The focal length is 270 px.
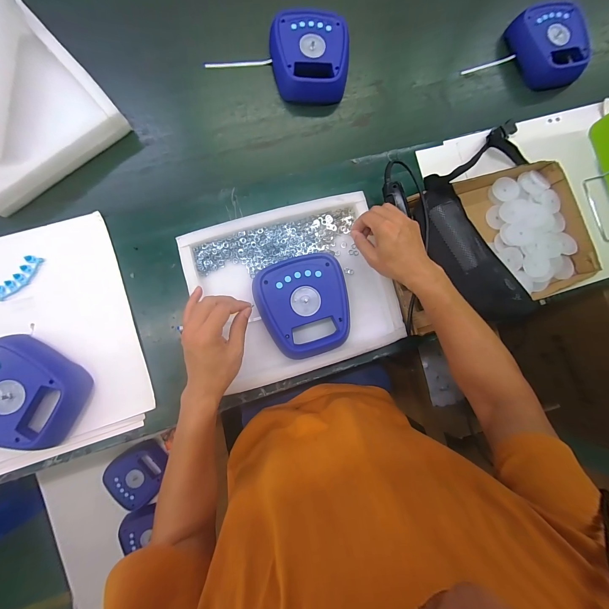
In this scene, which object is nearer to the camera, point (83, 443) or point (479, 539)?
point (479, 539)

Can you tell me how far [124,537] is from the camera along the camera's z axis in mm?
774

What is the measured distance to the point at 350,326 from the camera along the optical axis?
0.496 metres

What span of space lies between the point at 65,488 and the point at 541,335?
1748mm

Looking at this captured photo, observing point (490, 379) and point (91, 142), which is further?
point (91, 142)

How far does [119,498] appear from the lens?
78.3 cm

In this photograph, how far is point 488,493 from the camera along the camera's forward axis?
0.298 meters

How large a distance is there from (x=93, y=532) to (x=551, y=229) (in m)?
1.411

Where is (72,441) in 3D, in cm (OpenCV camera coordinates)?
(-40.2, 23.6, 46.2)

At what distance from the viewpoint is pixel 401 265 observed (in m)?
0.413

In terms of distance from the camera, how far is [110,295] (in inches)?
22.32

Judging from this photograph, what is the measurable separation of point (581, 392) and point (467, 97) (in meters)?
1.138

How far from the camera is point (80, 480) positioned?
796 mm

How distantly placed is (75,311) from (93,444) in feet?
0.819

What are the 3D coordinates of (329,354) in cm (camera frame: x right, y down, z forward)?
(4.4, 8.8, 47.3)

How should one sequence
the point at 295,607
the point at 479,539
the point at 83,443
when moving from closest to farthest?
1. the point at 295,607
2. the point at 479,539
3. the point at 83,443

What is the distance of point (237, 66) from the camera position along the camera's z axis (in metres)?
0.543

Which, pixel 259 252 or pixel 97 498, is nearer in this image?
pixel 259 252

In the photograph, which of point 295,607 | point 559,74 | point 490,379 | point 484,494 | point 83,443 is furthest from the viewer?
point 559,74

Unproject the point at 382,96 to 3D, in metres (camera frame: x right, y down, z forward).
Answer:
(0.328, -0.869, 1.117)

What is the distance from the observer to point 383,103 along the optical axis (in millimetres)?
1130

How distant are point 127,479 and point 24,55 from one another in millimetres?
1001

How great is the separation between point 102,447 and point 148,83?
0.708 metres
